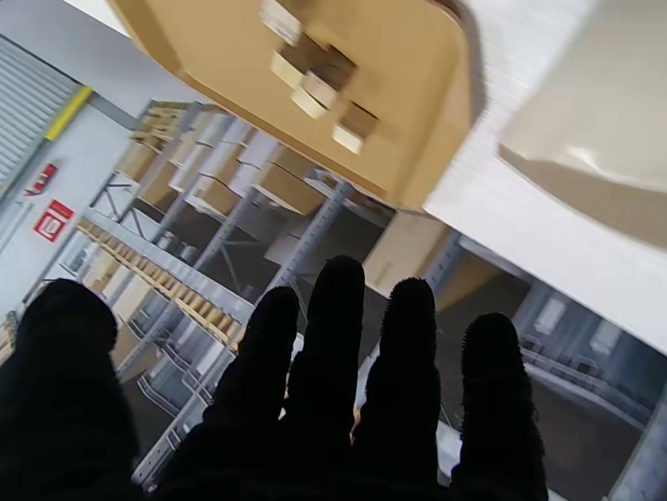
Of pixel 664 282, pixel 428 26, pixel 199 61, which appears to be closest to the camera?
pixel 428 26

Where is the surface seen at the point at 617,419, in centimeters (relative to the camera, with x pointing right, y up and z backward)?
(35.4, -21.1, -46.0)

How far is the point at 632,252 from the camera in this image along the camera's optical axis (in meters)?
0.307

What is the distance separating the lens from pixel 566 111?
0.784ft

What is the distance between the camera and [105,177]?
0.551m

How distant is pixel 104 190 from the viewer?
549 millimetres

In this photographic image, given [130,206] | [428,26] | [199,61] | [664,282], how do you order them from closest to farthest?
[428,26] → [664,282] → [199,61] → [130,206]

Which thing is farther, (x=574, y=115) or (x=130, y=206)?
(x=130, y=206)

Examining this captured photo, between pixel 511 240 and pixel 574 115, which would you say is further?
pixel 511 240

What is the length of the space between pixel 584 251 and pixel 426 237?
0.764ft

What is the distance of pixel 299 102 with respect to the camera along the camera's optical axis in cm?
30.4

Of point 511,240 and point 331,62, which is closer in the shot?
point 331,62

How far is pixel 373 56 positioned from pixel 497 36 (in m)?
0.086

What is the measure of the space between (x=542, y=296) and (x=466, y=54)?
378mm

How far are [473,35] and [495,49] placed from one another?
16mm

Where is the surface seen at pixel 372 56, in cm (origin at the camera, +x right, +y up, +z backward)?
(2.8, 13.9, -27.5)

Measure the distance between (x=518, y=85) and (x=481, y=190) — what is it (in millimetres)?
121

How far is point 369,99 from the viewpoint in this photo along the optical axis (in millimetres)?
313

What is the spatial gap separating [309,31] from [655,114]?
0.227 m

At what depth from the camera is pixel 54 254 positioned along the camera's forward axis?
1.699 feet

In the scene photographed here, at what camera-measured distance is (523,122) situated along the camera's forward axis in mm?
263

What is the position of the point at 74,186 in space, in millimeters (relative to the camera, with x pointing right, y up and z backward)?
(-365, 89, -537)

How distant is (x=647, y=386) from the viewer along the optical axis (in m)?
0.469
